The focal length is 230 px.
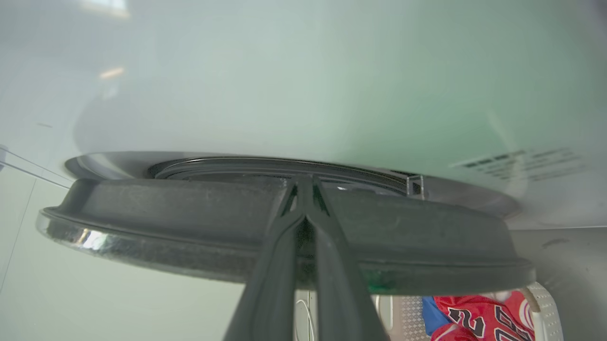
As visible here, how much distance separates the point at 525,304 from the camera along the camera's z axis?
37.6 cm

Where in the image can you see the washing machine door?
(166,209)

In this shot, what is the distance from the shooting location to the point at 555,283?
0.376m

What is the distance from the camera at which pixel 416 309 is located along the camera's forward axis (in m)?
0.573
